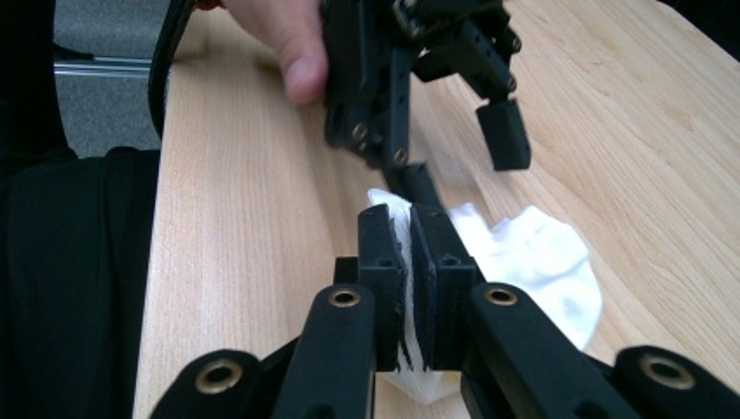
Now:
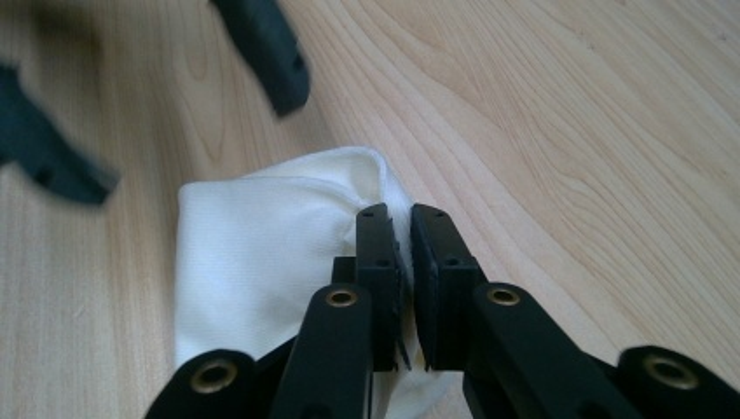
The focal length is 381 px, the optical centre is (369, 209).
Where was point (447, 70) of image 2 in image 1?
[559, 168]
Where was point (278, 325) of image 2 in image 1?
hidden
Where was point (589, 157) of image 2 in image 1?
[673, 253]
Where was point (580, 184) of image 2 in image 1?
[668, 273]
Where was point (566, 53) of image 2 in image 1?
[648, 165]
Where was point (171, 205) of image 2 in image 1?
hidden
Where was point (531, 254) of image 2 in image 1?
[634, 322]
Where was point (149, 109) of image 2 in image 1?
[352, 169]
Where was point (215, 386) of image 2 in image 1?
on the gripper
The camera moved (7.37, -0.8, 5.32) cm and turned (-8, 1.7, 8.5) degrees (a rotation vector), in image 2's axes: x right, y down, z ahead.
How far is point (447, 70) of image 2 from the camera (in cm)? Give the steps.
Same point in image 1: (559, 168)
Lens distortion: small
Without the rotation = (559, 168) rotated by (8, -1.7, -8.5) degrees = (538, 87)
Parallax in x = 538 - 447 = 91 px
Pixels from centre = 538 - 369 = 169 px
Depth = (focal length * move right - pixels from centre * move ahead) / parallax = (381 * 7.37 - 169 * 5.32) / 91 = (2807.97 - 899.08) / 91 = 1908.89 / 91 = 21.0 cm
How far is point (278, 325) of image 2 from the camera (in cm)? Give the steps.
Same point in image 1: hidden, so can't triangulate
Estimated depth ~ 8.5 cm
